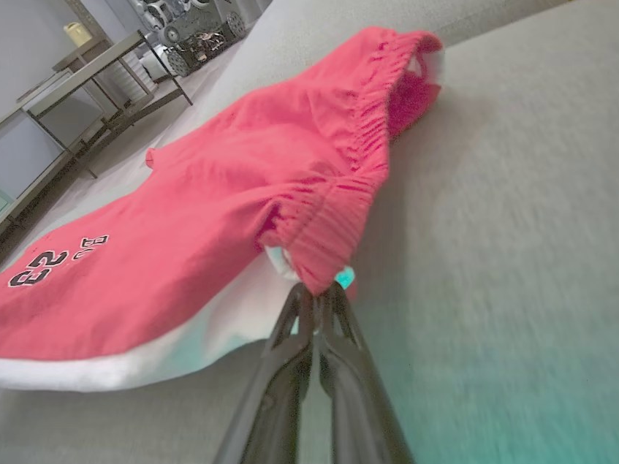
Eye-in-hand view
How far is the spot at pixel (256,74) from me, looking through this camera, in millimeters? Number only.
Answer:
571
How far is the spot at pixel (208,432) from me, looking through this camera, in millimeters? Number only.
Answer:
133
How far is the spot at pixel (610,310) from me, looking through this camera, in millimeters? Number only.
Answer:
98
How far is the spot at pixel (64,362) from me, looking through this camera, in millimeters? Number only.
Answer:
151
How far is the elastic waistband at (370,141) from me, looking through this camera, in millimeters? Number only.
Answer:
163
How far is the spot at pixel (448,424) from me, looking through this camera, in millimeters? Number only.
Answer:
98
